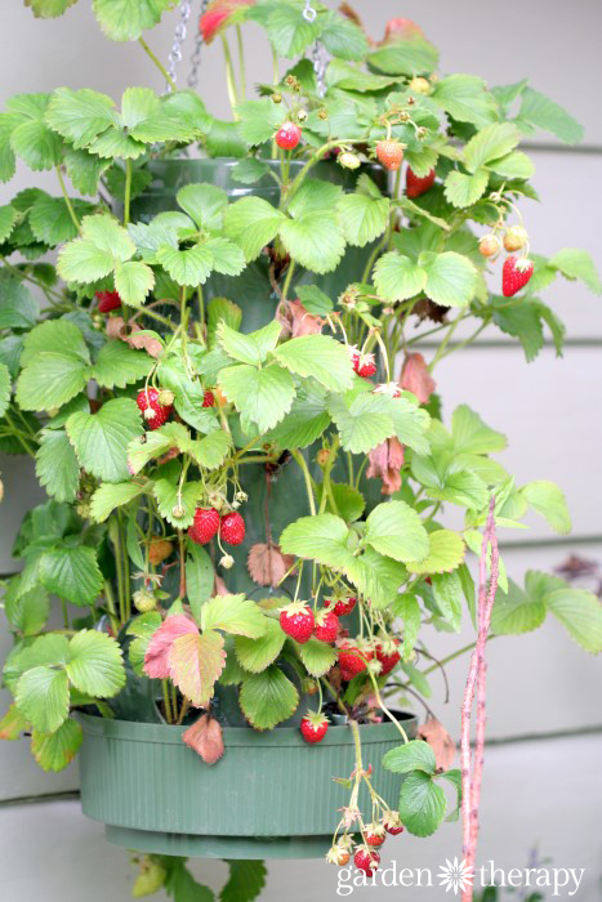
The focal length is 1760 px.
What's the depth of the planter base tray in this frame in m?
1.50 metres.

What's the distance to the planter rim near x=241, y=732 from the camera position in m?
1.49 metres.

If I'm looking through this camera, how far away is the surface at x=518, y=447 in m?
2.14 metres.

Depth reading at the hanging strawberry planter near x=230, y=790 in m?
1.48 metres.

